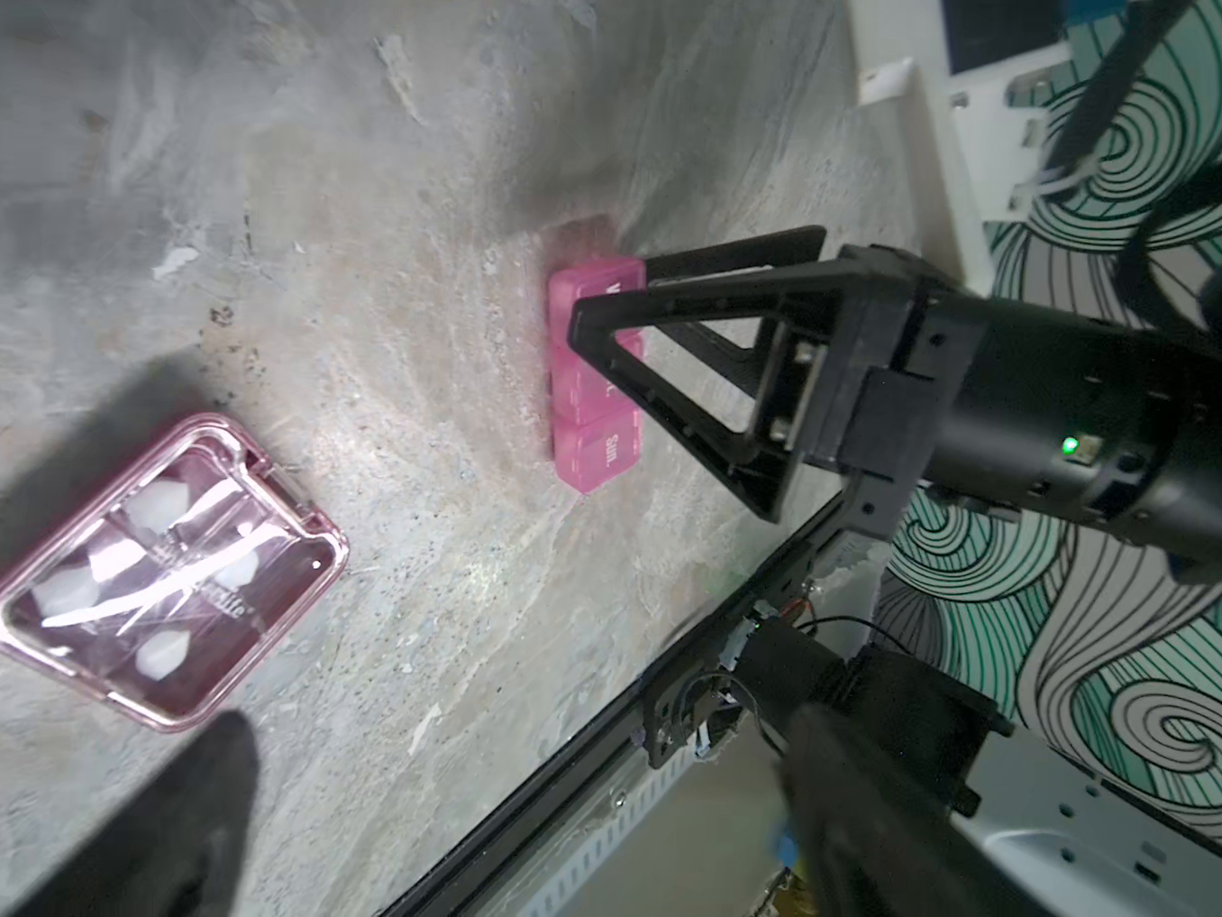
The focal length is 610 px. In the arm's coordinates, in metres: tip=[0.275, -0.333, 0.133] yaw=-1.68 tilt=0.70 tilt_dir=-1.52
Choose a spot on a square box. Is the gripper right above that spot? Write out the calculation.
Square box: at (164, 576)
Where the gripper would land: (278, 467)
Error right in the picture ≈ -0.032 m
Error up in the picture ≈ -0.019 m
Picture right, in the arm's axes = (cos(yaw), sin(yaw)) = (cos(-1.68), sin(-1.68)) = (-0.109, -0.994)
Picture up, in the arm's axes = (-sin(yaw), cos(yaw)) = (0.994, -0.109)
Move = error right * picture right + error up * picture up = -0.032 * (-0.109, -0.994) + (-0.019) * (0.994, -0.109) = (-0.015, 0.034) m
Goal = tip + move = (0.275, -0.333) + (-0.015, 0.034) = (0.260, -0.299) m
Distance to move = sqrt((-0.015)^2 + 0.034^2) = 0.037 m
Lined up (within 0.02 m)? 0.037 >= 0.02, so no
